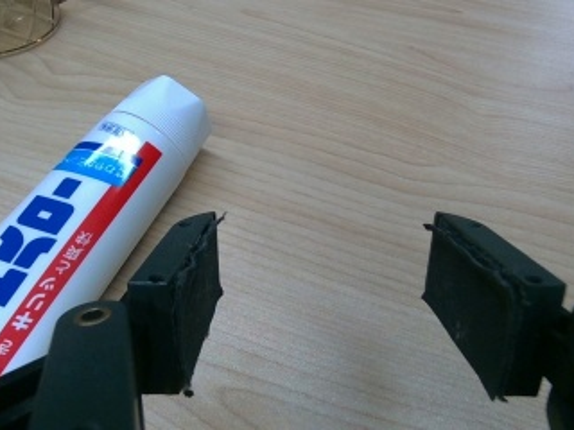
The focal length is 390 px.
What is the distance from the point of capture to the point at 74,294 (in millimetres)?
129

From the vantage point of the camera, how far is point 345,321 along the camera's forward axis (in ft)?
0.48

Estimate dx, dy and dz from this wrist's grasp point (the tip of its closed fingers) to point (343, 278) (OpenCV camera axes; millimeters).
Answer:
(13, 19, 43)

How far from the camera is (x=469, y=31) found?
0.842ft

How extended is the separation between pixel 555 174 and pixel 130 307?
199 millimetres

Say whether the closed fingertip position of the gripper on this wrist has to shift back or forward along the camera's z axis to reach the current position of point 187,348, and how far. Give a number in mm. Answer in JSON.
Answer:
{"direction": "back", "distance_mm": 38}

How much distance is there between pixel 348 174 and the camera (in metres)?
0.18

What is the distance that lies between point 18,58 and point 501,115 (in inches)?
11.18

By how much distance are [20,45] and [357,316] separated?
0.836ft

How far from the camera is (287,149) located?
0.19m

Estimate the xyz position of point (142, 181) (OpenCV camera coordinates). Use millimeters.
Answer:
(-54, -12, 146)

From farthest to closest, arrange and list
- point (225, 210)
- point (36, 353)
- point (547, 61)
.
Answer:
1. point (547, 61)
2. point (225, 210)
3. point (36, 353)

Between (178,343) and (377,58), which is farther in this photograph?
(377,58)

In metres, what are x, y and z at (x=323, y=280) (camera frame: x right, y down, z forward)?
(0.015, 0.026, 0.155)

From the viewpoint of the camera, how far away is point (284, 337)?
0.465 ft

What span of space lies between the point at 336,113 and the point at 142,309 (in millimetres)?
166

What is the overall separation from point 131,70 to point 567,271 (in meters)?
0.24

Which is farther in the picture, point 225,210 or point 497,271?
point 225,210

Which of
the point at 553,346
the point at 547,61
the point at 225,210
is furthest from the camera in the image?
the point at 547,61

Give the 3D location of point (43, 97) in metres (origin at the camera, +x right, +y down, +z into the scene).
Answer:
(-0.135, -0.065, 0.216)

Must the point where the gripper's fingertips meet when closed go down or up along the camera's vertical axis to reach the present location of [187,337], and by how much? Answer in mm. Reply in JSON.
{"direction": "down", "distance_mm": 17}

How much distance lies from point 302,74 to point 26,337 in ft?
0.61

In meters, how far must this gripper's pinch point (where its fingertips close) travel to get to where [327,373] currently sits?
0.05

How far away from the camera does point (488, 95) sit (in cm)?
21.9

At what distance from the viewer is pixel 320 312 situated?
147mm

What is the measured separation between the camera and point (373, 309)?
5.82 inches

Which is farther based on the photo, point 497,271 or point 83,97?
point 83,97
